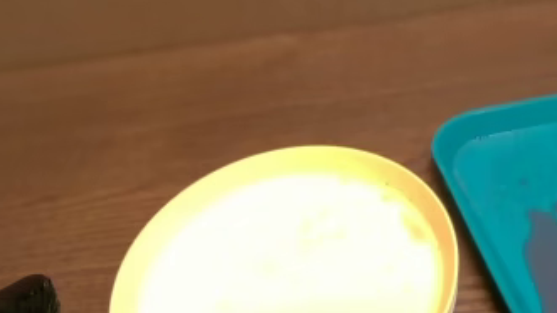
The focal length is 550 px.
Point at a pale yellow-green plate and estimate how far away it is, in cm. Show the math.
Location: (286, 281)
Endpoints: (116, 280), (455, 280)
Size in pixels = 455 - 116 = 339 px
Physical size: about 18.1 cm
Depth = focal length * physical size / size in pixels = 550 * 18.1 / 339 = 29.4 cm
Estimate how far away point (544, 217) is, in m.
0.325
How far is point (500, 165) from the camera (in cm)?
36.9
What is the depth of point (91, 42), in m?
0.645
